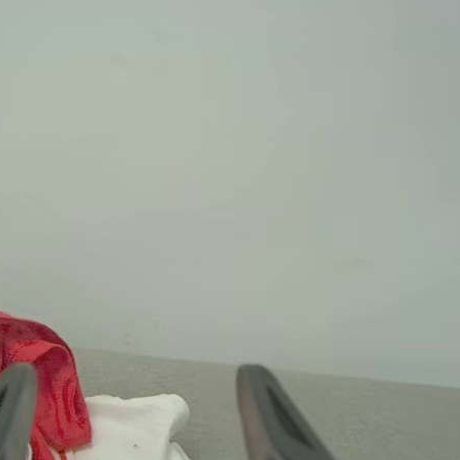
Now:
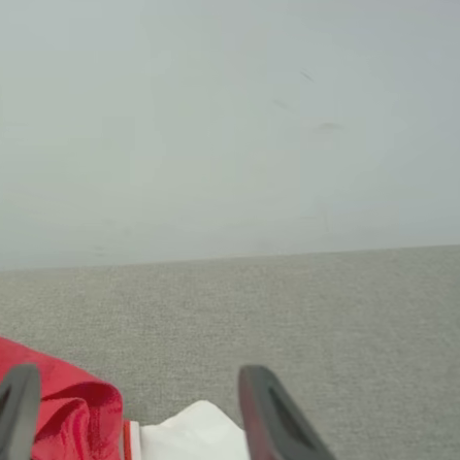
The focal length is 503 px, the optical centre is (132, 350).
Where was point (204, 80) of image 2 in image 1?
[255, 203]
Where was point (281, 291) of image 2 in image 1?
[320, 409]
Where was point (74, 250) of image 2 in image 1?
[103, 334]
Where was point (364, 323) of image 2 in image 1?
[406, 454]
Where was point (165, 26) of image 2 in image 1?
[228, 151]
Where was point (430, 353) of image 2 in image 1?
out of view
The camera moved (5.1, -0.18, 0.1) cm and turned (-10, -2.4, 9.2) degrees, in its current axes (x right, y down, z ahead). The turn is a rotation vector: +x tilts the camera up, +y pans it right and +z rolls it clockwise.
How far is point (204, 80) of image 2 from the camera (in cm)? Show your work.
Same point in image 1: (255, 203)
Lens distortion: small
Corrected for the turn = (255, 203) rotated by (10, 2.4, -9.2) degrees = (253, 78)
Disparity in x = 253 - 204 = 49 px
Pixels from centre = 253 - 132 = 121 px
Depth = (focal length * move right - pixels from centre * move ahead) / disparity = (503 * 5.1 - 121 * 0.1) / 49 = (2565.3 - 12.1) / 49 = 2553.2 / 49 = 52.1 cm
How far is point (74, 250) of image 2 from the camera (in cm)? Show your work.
Same point in image 1: (103, 334)
Lens distortion: small
Corrected for the turn = (103, 334) rotated by (10, 2.4, -9.2) degrees = (114, 248)
Disparity in x = 114 - 74 = 40 px
Pixels from centre = 114 - 132 = -18 px
Depth = (focal length * move right - pixels from centre * move ahead) / disparity = (503 * 5.1 - (-18) * 0.1) / 40 = (2565.3 - (-1.8)) / 40 = 2567.1 / 40 = 64.2 cm
